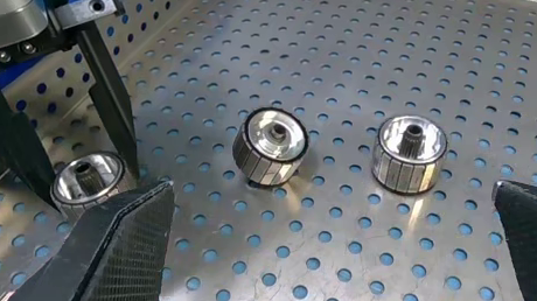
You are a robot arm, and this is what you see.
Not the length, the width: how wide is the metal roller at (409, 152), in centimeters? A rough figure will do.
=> 3 centimeters.
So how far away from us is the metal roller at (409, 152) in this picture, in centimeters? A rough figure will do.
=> 23 centimeters.
